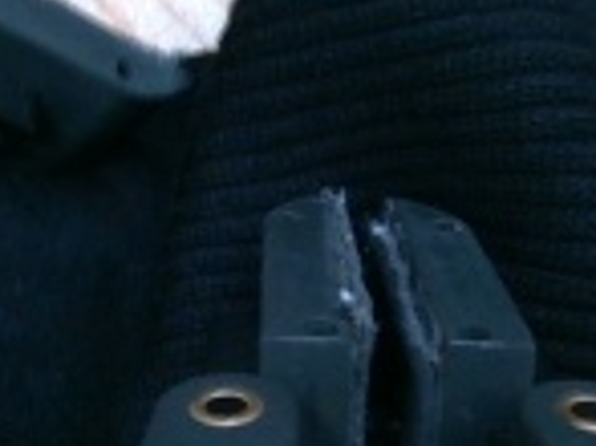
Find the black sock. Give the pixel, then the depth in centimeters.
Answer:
[403, 42], 9.4 centimeters

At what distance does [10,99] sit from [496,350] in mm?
57

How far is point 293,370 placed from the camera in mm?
71

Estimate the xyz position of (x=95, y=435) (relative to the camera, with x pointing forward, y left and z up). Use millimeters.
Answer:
(96, 22, -23)

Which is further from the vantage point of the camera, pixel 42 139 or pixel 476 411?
pixel 42 139

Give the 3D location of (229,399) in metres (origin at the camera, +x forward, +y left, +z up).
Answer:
(0.069, 0.005, -0.014)

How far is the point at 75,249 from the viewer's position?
10.5 centimetres

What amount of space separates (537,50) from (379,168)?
21 mm

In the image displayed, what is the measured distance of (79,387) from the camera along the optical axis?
0.10 m

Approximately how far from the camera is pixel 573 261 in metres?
0.09

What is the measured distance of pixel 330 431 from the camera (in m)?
0.07

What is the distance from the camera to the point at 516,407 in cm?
6.9

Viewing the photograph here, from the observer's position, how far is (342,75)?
94 millimetres

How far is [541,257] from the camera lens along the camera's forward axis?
0.09m

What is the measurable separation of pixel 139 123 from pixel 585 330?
0.187 feet

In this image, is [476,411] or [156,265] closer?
[476,411]

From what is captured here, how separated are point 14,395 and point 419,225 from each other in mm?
48
